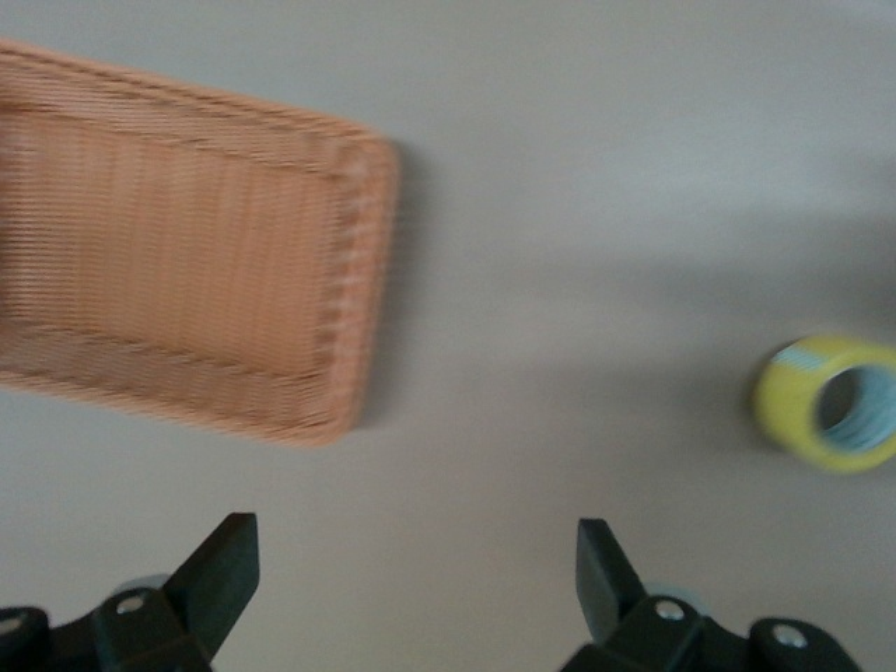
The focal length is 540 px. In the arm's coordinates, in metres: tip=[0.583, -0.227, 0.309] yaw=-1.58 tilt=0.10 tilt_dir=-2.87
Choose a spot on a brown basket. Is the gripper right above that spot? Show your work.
Brown basket: at (193, 238)
Going straight down, the gripper lands at: (430, 348)
Offset right in the picture ≈ -0.194 m
Offset up in the picture ≈ 0.098 m
Picture right, in the arm's axes = (cos(yaw), sin(yaw)) = (cos(-1.58), sin(-1.58)) = (-0.009, -1.000)
Picture up, in the arm's axes = (-sin(yaw), cos(yaw)) = (1.000, -0.009)
Move = offset right × picture right + offset up × picture up = -0.194 × (-0.009, -1.000) + 0.098 × (1.000, -0.009) = (0.100, 0.193) m
Goal = tip + move = (0.583, -0.227) + (0.100, 0.193) = (0.683, -0.034) m
Length of the move = √(0.100² + 0.193²) = 0.217 m
Lined up (within 0.02 m)? 0.217 ≥ 0.02, so no
